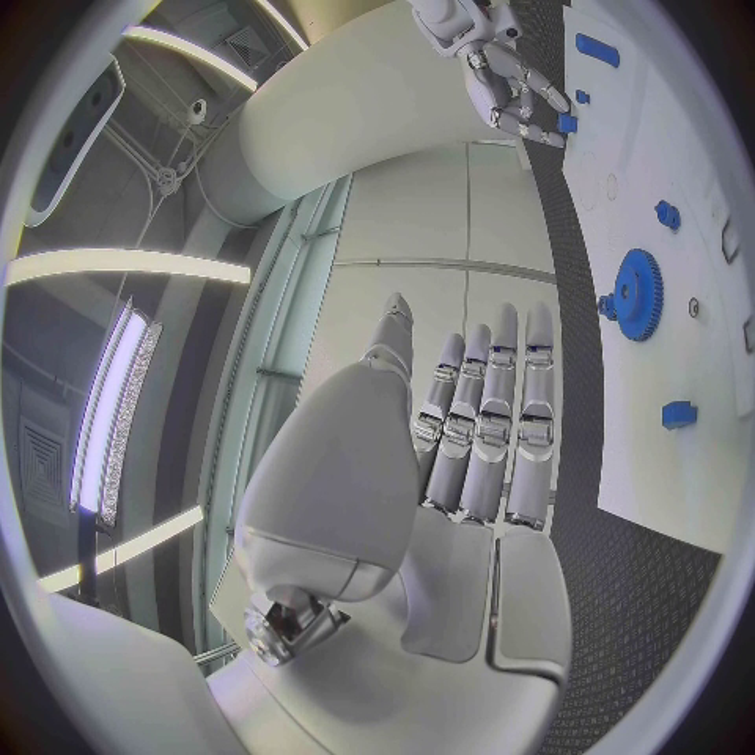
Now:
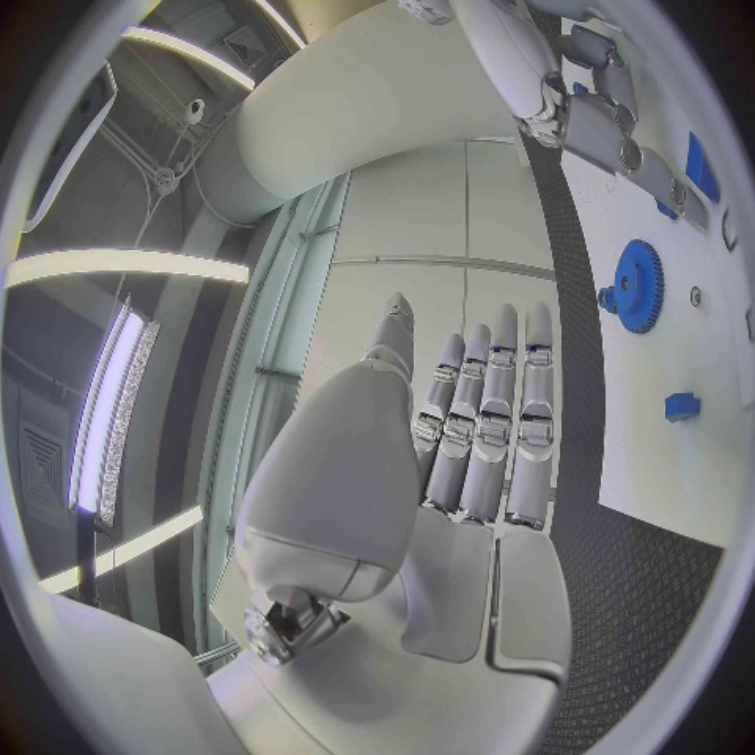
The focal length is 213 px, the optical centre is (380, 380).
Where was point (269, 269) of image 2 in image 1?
[271, 270]
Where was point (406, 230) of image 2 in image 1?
[408, 233]
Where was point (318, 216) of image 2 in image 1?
[320, 217]
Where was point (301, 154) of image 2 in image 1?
[303, 156]
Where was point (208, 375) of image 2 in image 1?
[209, 375]
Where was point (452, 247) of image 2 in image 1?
[453, 250]
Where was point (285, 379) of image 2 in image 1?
[286, 380]
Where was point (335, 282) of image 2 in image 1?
[337, 284]
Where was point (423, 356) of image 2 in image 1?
[423, 357]
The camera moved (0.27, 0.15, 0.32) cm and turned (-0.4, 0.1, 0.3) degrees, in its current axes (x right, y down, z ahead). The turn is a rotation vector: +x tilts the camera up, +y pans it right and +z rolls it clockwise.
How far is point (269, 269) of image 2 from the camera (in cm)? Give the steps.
In image 1: (271, 270)
Lens distortion: too large to triangulate
Depth by eye ≈ 168.1 cm
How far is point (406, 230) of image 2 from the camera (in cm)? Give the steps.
In image 1: (408, 233)
Lens distortion: too large to triangulate
Depth by eye ≈ 109.1 cm
